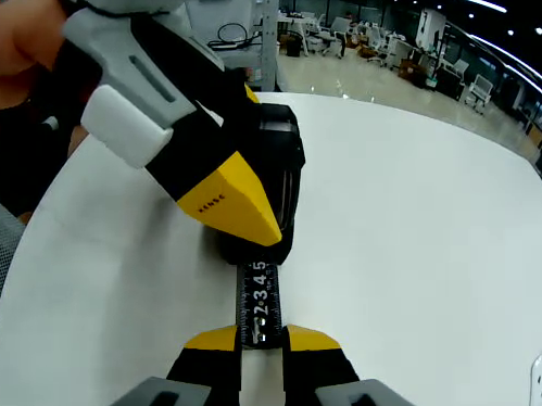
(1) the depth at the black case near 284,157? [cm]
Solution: 11 centimetres
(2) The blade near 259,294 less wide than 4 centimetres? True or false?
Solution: true
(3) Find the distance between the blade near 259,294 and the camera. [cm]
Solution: 13 centimetres
